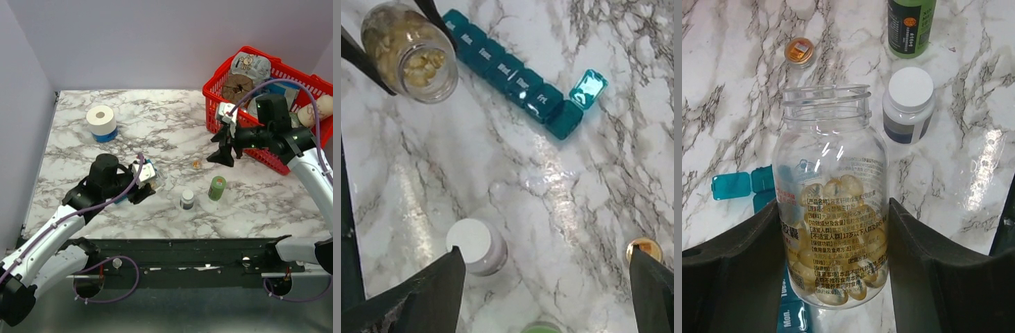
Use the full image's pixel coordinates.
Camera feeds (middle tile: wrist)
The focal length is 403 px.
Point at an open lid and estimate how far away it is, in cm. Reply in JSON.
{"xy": [587, 88], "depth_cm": 43.5}
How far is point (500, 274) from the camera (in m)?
0.419
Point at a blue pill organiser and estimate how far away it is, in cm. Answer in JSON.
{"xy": [507, 67], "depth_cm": 44.5}
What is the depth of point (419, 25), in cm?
24.9
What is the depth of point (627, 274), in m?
0.423
